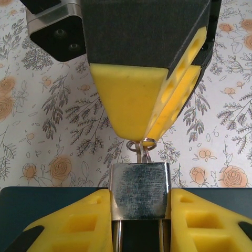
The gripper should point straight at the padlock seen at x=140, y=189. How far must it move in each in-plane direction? left: 0.0 centimeters and up: 0.7 centimeters
